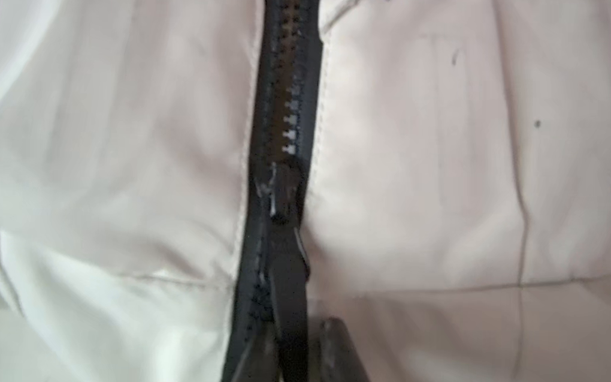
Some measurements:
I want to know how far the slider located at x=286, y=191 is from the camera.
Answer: I'd estimate 10.0 cm.
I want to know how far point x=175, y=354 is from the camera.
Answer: I'd estimate 10.4 cm.
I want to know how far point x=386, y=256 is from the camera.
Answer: I'd estimate 11.5 cm.
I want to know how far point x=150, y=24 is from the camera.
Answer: I'd estimate 8.3 cm.
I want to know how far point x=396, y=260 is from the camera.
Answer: I'd estimate 11.6 cm.
